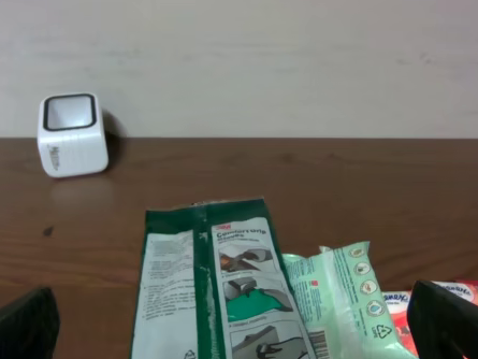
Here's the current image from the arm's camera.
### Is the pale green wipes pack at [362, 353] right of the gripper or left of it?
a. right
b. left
a

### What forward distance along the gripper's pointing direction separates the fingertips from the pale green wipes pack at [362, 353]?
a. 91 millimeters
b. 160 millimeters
a

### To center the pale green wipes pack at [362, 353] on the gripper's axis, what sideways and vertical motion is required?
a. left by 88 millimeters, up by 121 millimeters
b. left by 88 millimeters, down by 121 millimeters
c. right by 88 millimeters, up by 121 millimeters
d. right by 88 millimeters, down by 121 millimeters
d

